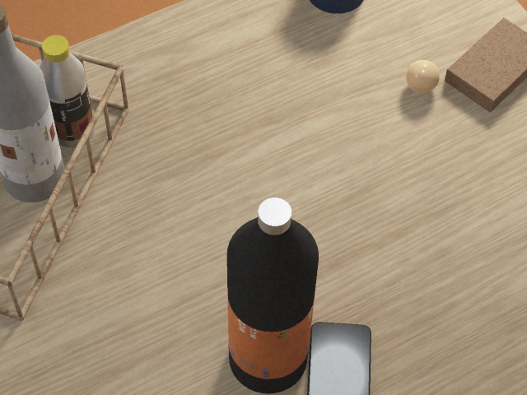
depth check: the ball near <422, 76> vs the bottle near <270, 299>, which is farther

the ball

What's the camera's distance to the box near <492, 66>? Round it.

~1.5 m

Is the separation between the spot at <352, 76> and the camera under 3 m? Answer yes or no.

yes

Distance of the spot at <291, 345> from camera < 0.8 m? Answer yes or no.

no

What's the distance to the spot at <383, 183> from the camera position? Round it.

~1.5 m

